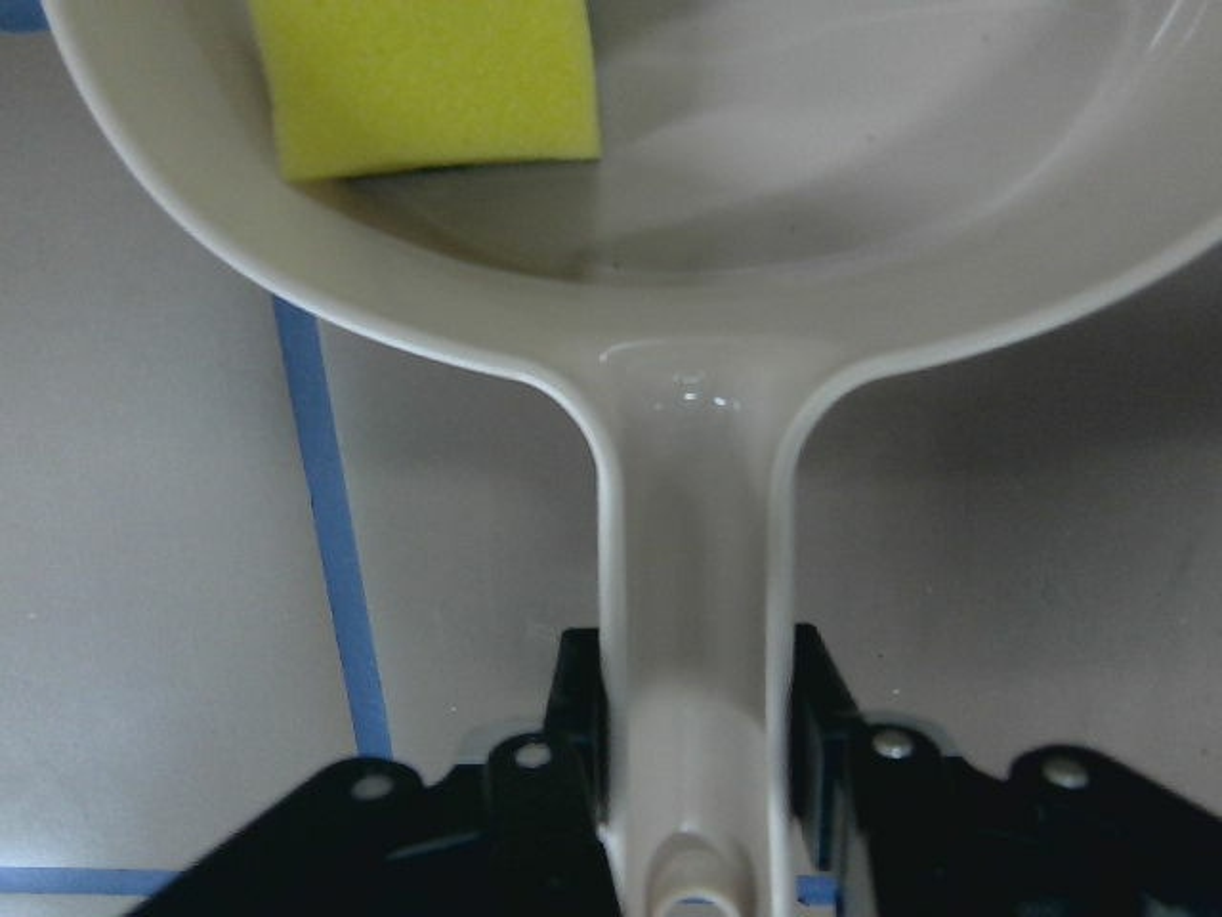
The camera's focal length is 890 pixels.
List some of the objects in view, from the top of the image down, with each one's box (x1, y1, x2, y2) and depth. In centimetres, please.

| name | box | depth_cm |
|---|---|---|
| yellow sponge | [250, 0, 600, 180] | 16.9 |
| blue tape | [273, 298, 391, 758] | 21.0 |
| blue tape | [0, 865, 178, 898] | 26.3 |

